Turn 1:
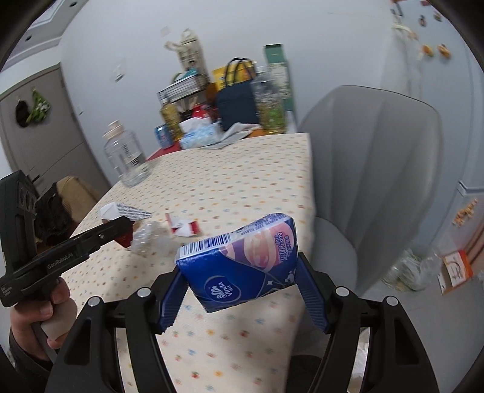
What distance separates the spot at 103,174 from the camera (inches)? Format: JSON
{"answer_in": 62.6}
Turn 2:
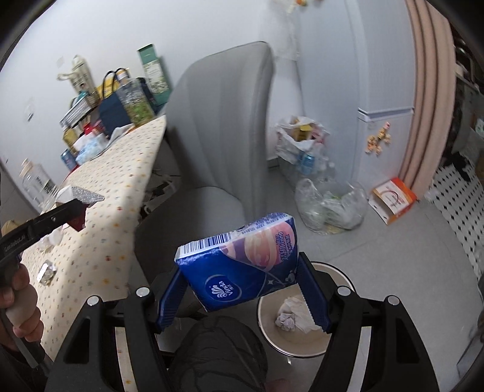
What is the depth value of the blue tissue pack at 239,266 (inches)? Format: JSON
{"answer_in": 3.9}
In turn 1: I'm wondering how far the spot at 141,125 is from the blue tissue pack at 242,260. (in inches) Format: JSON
{"answer_in": 55.0}
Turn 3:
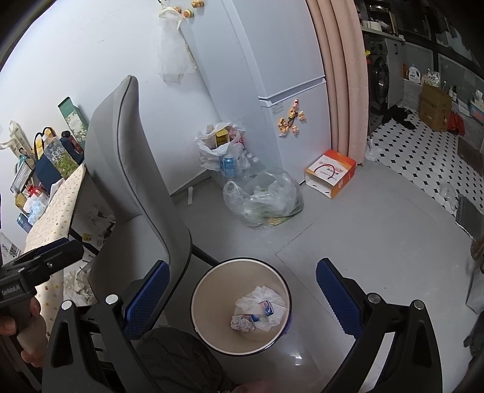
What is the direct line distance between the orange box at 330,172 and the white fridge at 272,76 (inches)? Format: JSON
{"answer_in": 23.7}
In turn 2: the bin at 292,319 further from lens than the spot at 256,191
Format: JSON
{"answer": true}
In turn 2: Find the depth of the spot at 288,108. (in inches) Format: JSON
{"answer_in": 40.8}
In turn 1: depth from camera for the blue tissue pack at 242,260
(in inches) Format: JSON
{"answer_in": 3.9}
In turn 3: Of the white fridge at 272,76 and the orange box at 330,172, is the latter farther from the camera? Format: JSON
{"answer": true}
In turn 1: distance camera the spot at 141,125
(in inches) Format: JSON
{"answer_in": 43.9}
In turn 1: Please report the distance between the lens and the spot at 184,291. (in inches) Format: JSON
{"answer_in": 3.7}
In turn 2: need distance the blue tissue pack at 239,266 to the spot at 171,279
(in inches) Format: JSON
{"answer_in": 1.5}
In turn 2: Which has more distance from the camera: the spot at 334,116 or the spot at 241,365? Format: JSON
{"answer": "spot at 334,116"}
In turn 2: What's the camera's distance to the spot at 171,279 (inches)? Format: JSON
{"answer_in": 3.3}
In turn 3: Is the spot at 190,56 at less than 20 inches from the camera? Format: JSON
{"answer": false}
